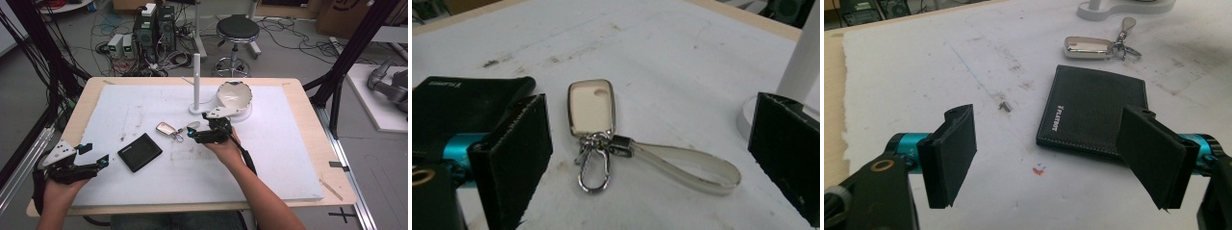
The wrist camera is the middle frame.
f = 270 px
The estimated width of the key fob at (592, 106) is 0.037 m.
